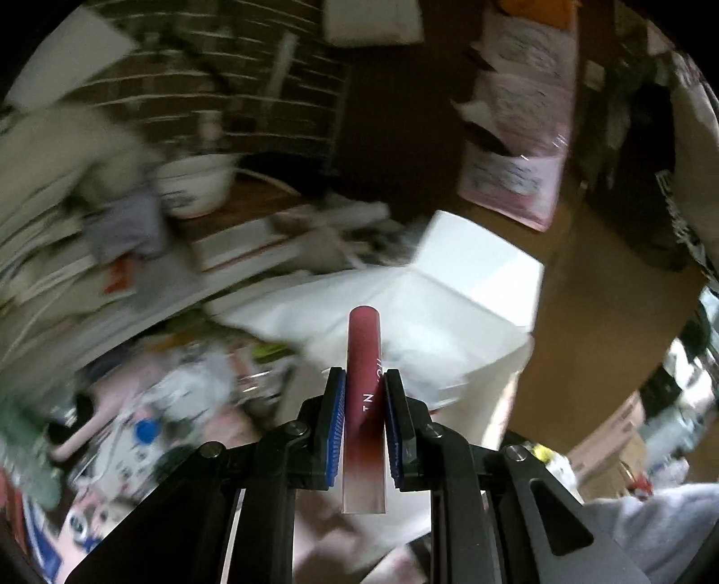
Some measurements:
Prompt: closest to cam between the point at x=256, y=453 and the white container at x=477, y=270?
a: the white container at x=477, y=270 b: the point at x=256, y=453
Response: b

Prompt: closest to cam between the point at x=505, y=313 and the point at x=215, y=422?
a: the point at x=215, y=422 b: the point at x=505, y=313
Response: a

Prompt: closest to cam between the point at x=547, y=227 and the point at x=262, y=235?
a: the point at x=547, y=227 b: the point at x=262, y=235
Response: b

